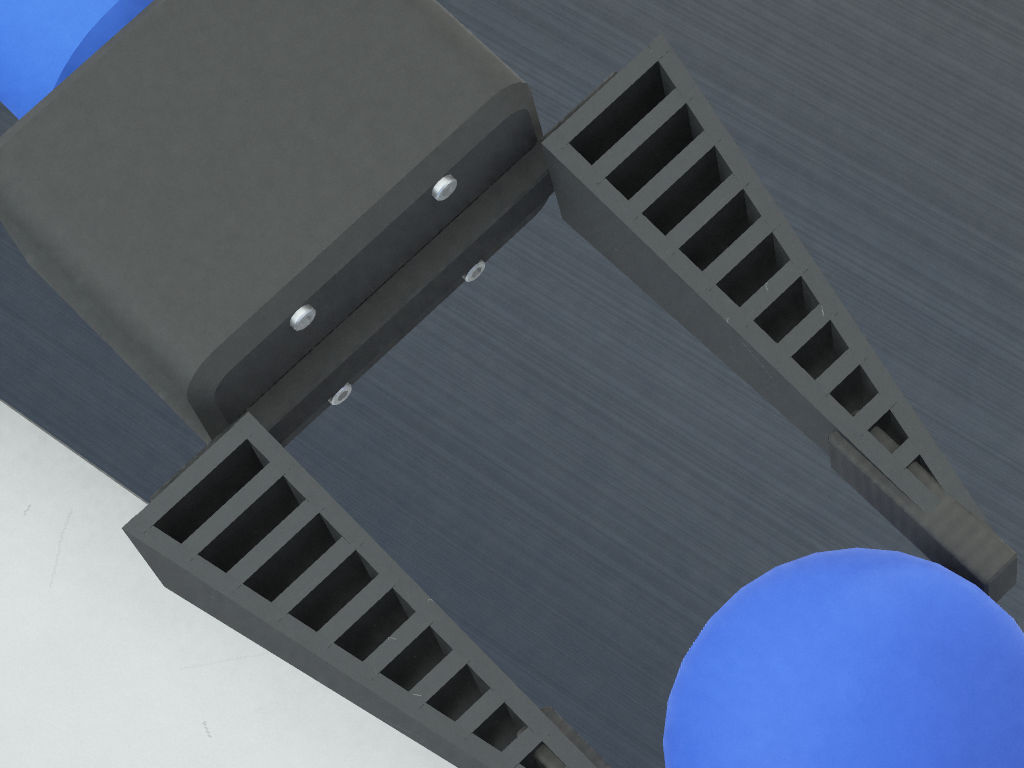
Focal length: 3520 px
Question: Is the surface at [711, 228] less than 46 in out from the lens? Reply YES or NO.
Answer: YES.

Question: I need to know if the surface at [989, 467] is closer than 64 in to the camera. Reply YES or NO.
Answer: YES.

Question: Is it the case that the surface at [474, 428] lies farther from the camera than the surface at [296, 413]? Reply YES or NO.
Answer: YES.

Question: Taking depth into account, what's the distance between the surface at [989, 467] and the surface at [474, 428]? No need to be exact.
Answer: 11 in.

Question: Distance, the surface at [296, 413] to the surface at [913, 470]? No need to be exact.
Answer: 4 in.

Question: How far away does the surface at [778, 392] sit from the point where this was shot? No need to be exact.
Answer: 24 in.

Question: For the log: distance between the surface at [711, 228] and the surface at [851, 603]? No need to be exact.
Answer: 3 in.

